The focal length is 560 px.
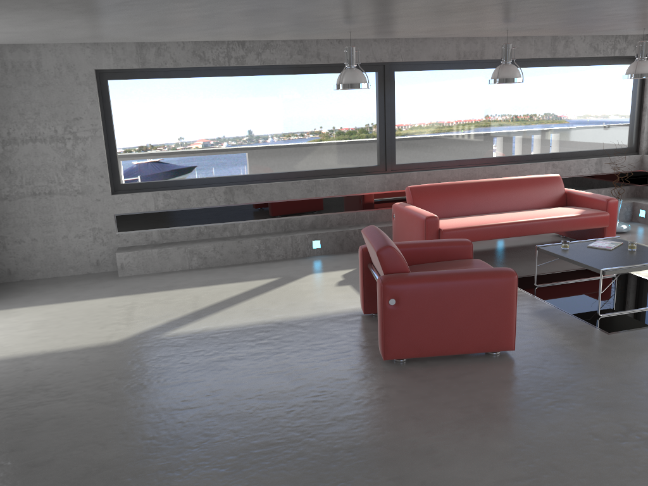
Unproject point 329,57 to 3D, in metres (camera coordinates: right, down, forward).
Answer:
(0.07, -2.39, 7.26)

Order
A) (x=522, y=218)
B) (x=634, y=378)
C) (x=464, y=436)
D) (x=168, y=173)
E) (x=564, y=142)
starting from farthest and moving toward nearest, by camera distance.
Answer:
(x=564, y=142)
(x=168, y=173)
(x=522, y=218)
(x=634, y=378)
(x=464, y=436)

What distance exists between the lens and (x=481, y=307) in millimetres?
4153

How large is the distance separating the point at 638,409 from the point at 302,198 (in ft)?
16.2

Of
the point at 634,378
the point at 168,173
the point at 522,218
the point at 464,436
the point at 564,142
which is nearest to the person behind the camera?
the point at 464,436

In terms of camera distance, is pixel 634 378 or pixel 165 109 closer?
pixel 634 378

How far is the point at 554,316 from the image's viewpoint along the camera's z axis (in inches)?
198

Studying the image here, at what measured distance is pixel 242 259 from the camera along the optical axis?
7219mm

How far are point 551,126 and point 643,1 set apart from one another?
3906 millimetres

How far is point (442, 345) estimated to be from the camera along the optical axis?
4.20 metres

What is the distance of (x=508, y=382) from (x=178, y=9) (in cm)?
353

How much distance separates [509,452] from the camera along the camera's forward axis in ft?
10.2

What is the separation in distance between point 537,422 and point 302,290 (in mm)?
3126

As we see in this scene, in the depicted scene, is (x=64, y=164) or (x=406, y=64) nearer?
(x=64, y=164)

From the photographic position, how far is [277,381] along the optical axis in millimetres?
4049

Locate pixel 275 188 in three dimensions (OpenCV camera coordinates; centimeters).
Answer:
(-64, -73, 745)

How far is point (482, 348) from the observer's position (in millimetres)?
4239

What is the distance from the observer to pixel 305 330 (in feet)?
16.3

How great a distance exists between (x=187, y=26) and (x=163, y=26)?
7.9 inches

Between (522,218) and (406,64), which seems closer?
(522,218)

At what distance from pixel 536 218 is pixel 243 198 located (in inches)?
144

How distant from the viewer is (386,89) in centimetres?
762

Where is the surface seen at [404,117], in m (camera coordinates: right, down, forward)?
(1.13, -1.76, 7.84)
